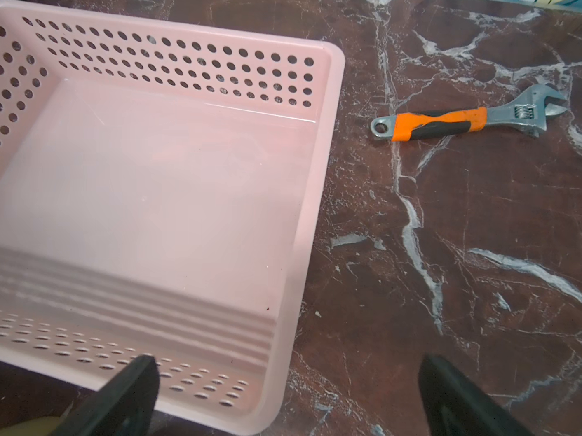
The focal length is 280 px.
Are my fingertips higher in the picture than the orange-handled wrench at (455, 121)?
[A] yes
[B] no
B
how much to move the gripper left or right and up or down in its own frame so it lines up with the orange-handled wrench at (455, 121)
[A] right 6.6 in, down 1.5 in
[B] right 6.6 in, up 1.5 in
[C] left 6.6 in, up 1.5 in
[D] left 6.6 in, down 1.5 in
B
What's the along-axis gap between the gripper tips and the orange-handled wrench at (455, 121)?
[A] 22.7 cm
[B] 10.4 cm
A
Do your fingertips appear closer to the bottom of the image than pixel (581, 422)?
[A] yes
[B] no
B
